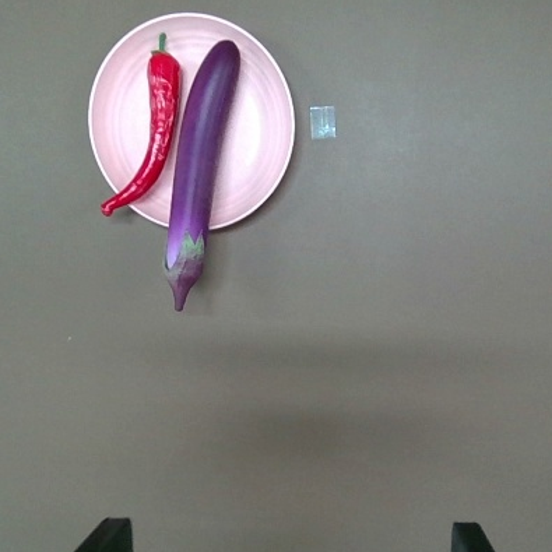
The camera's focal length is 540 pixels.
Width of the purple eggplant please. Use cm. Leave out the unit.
3.6

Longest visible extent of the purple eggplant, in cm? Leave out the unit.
23.6

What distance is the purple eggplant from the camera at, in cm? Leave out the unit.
49.2

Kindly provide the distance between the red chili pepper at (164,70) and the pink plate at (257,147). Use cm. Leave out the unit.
10.9

